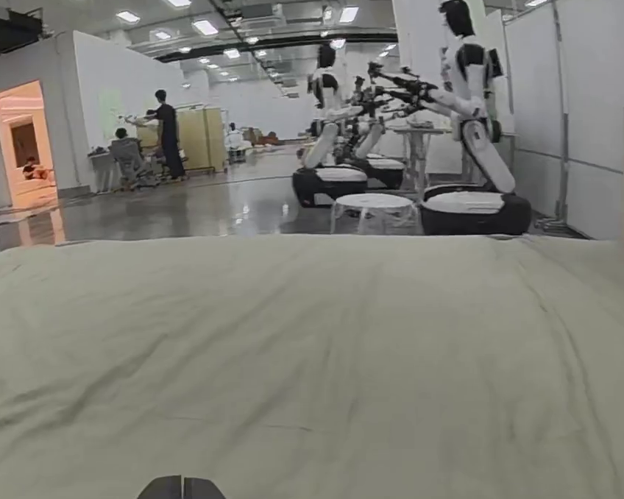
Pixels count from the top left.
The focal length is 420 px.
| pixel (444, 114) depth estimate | 2.7 m |
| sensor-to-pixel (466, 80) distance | 2.4 m |
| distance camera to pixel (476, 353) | 0.5 m |
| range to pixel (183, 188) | 6.4 m |
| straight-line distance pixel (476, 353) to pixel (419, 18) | 6.2 m |
